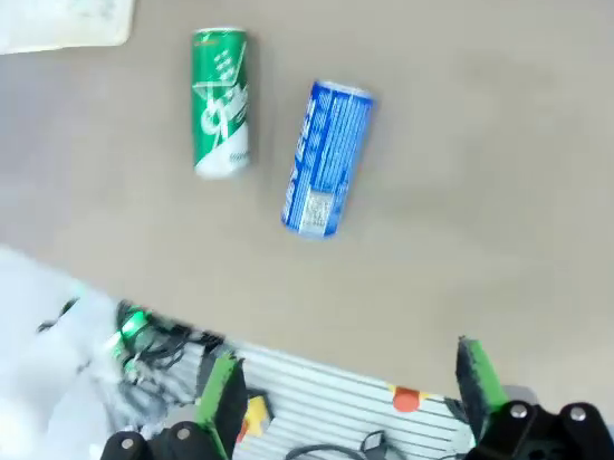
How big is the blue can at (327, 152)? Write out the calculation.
Real size ≈ 12.9 cm
Opposite edges: (307, 234), (344, 86)
Apparent size = √((344 - 307)² + (234 - 86)²) = 153 px
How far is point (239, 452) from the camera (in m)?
0.807
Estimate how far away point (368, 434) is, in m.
0.671
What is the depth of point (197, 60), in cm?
30.5
